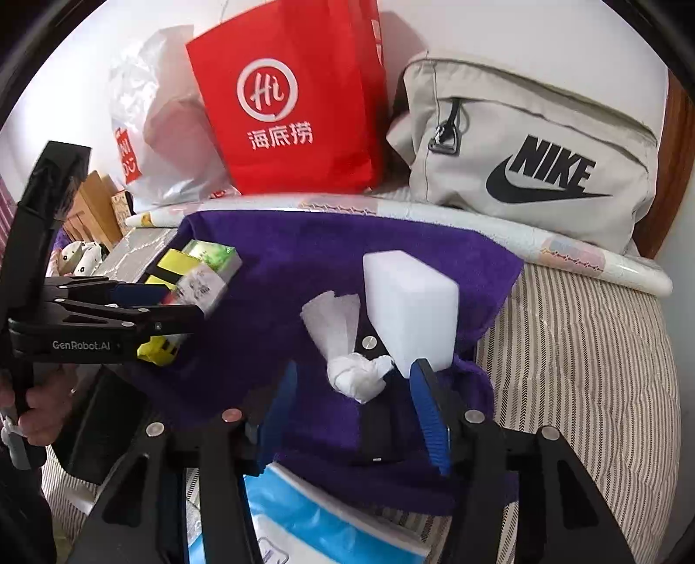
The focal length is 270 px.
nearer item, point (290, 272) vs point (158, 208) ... point (290, 272)
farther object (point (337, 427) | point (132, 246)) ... point (132, 246)
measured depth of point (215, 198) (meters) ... 0.347
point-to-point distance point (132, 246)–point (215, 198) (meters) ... 0.209
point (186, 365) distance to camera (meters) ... 0.194
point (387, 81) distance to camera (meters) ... 0.288
